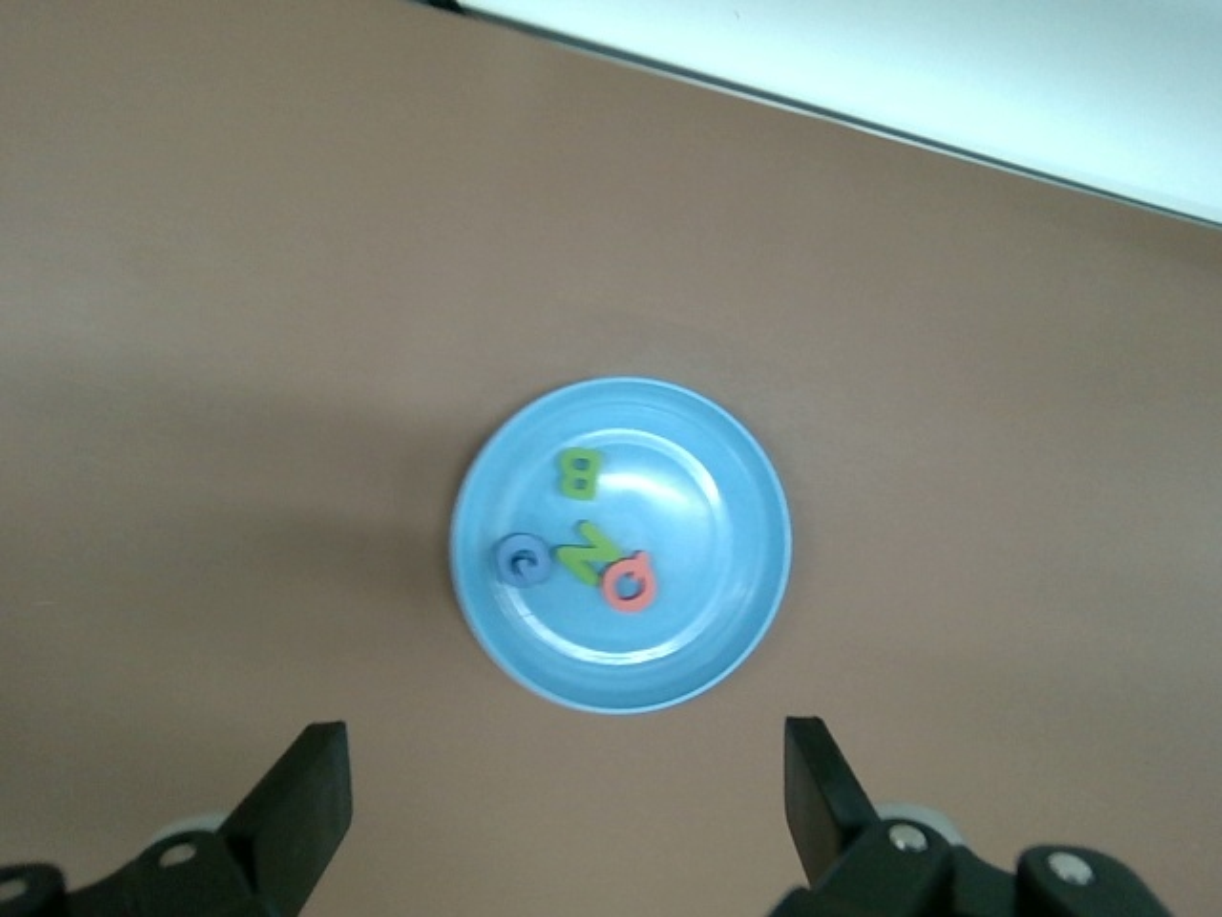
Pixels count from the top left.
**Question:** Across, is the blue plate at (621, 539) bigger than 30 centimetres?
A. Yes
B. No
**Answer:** B

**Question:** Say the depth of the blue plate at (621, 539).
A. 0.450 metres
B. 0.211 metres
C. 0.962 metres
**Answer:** A

